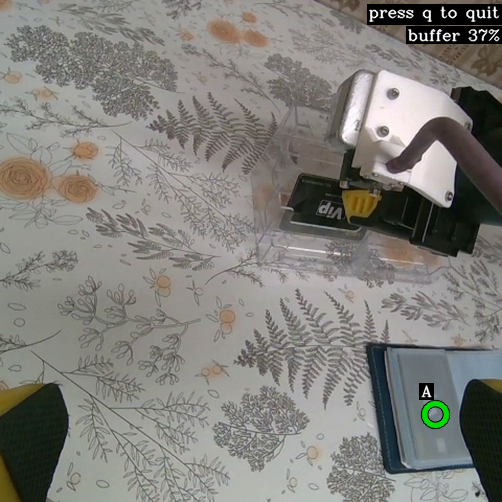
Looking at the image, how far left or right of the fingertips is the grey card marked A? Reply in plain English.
In the left-right direction, the grey card marked A is displaced from the claw by 15.3 cm right.

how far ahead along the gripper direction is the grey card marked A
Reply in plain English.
The forward offset of the grey card marked A from the gripper's fingertips along the gripper's axis is 18.3 cm.

